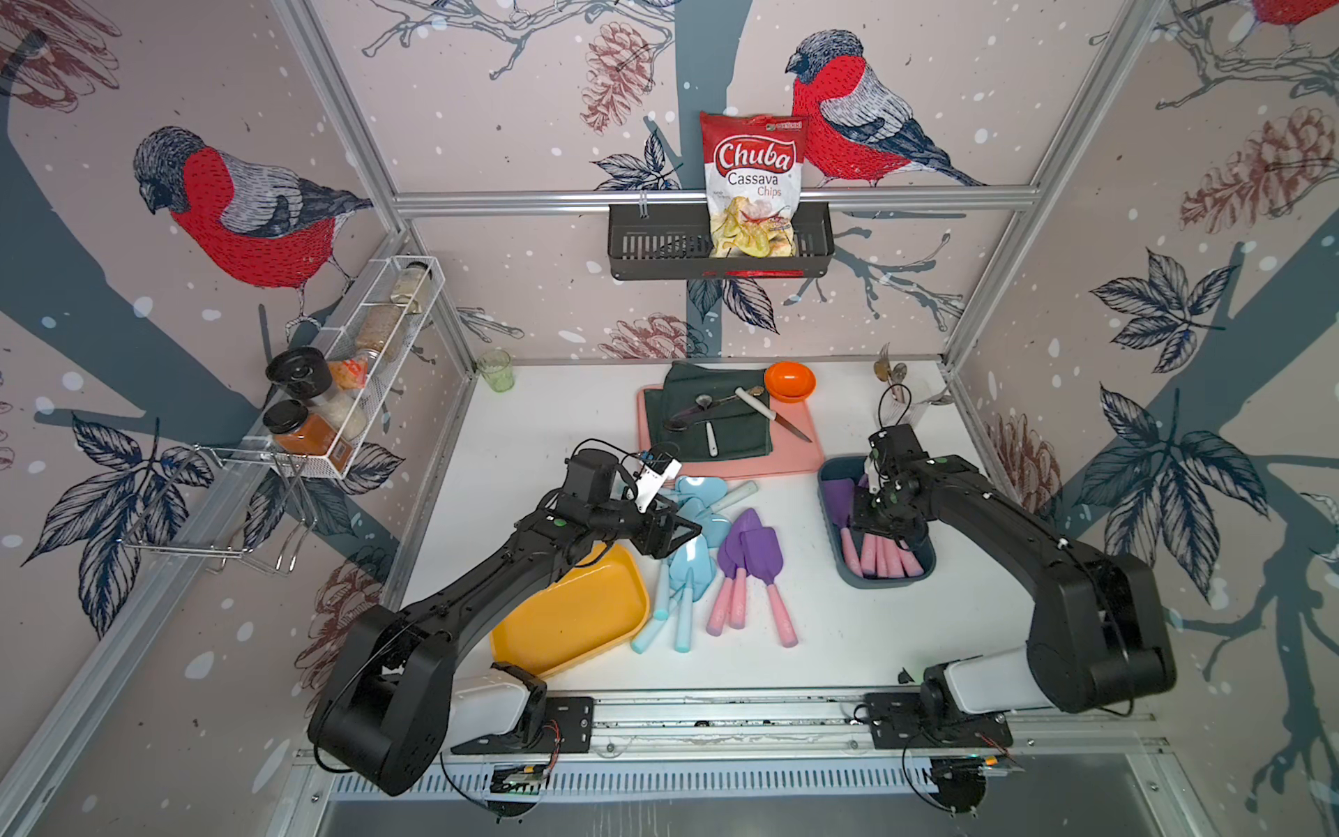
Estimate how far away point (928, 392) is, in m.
1.020
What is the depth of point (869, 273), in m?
1.131
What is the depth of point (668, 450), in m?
1.060
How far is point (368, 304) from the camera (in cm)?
82.5
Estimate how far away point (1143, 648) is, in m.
0.436
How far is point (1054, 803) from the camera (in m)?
0.693
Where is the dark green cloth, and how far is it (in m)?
(693, 395), 1.156 m
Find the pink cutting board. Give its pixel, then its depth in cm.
(797, 447), 106.7 cm
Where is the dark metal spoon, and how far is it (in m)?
(678, 422), 1.102 m
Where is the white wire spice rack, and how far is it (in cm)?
(344, 384), 69.6 cm
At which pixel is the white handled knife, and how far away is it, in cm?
(743, 395), 114.0 cm
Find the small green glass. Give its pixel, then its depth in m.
(495, 365), 1.186 m
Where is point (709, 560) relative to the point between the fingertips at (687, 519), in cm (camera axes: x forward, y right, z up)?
8.3, 3.9, -9.1
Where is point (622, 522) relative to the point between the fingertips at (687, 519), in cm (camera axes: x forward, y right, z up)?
-9.5, -9.4, 1.8
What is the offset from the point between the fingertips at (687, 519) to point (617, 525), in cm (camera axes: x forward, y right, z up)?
-9.9, -10.0, 1.5
